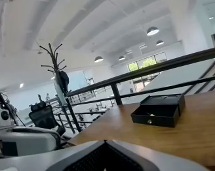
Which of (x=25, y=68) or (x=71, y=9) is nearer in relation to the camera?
(x=71, y=9)

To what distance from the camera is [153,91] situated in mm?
924

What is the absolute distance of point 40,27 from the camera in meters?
2.933

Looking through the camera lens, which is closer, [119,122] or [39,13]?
[119,122]

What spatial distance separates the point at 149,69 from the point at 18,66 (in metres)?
5.210

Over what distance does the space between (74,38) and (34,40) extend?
6.195 ft

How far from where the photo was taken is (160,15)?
12.605ft

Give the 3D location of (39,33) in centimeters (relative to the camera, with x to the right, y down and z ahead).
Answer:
(-271.3, -212.4, 328.2)

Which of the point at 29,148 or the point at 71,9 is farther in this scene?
the point at 71,9

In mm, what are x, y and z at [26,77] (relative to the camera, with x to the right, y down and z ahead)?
(-3697, -432, 3803)

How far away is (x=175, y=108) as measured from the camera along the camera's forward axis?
0.435 metres

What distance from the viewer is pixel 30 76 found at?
390.6 cm

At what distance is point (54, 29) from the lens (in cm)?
349.8

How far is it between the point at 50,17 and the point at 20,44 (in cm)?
183.0

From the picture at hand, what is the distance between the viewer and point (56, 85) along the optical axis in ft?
3.833

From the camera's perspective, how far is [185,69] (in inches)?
72.57

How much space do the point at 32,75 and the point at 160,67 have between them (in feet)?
16.575
